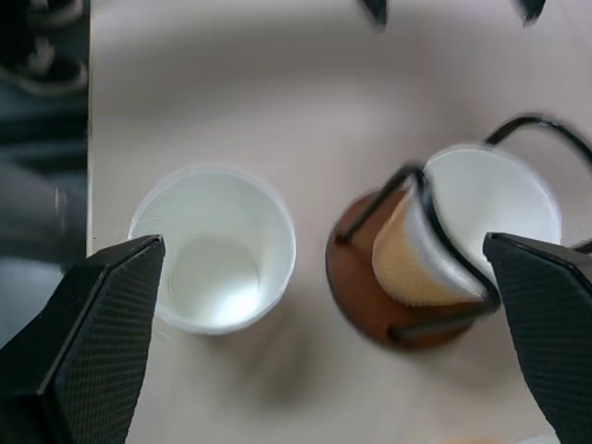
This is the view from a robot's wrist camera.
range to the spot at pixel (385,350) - 11.4 in
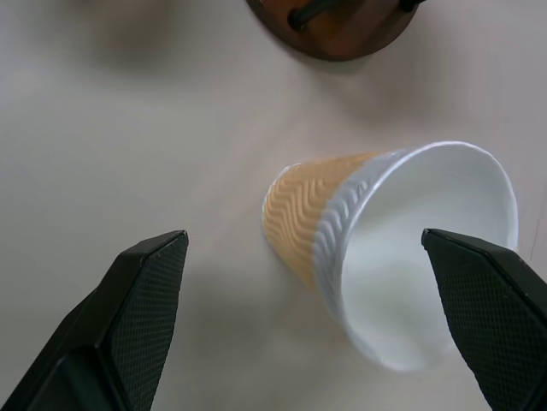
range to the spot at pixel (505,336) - 2.6 in
